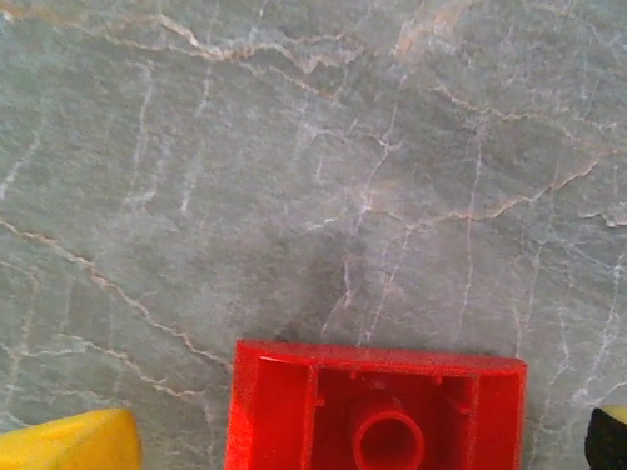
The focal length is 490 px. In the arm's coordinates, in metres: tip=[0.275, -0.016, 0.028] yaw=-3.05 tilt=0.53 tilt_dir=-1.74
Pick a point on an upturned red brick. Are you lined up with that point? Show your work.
Upturned red brick: at (376, 439)
Where the gripper would land: (356, 434)
Gap right in the picture ~ 0.004 m
Gap up in the picture ~ -0.002 m
Picture right, in the arm's axes = (cos(yaw), sin(yaw)) = (cos(-3.05), sin(-3.05)) = (-0.996, -0.091)
Picture up, in the arm's axes = (-sin(yaw), cos(yaw)) = (0.091, -0.996)
Move = gap right * picture right + gap up * picture up = 0.004 * (-0.996, -0.091) + (-0.002) * (0.091, -0.996) = (-0.004, 0.002) m
Goal = tip + move = (0.275, -0.016) + (-0.004, 0.002) = (0.271, -0.014) m
Length of the move = sqrt((-0.004)**2 + 0.002**2) = 0.004 m
Lined up (within 0.02 m)? 0.004 < 0.02, so yes
